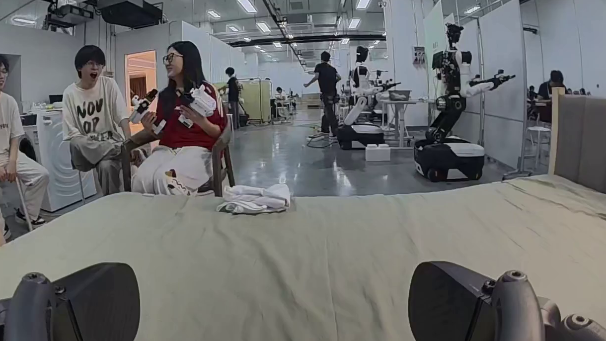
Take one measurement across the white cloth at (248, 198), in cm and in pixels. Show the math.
Physical size ≈ 22.1 cm
Endpoints: (223, 200), (290, 197)
Apparent size = √((290 − 223)² + (200 − 197)²) = 67 px
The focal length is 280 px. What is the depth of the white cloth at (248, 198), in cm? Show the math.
Distance from the camera = focal length × physical size ÷ apparent size = 280 × 22.1 ÷ 67 = 92.4 cm
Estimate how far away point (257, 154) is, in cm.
425.5
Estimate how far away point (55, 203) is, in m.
1.86
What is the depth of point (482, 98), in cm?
290.1
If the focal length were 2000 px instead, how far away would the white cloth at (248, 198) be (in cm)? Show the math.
Distance from the camera = focal length × physical size ÷ apparent size = 2000 × 22.1 ÷ 67 = 659.7 cm
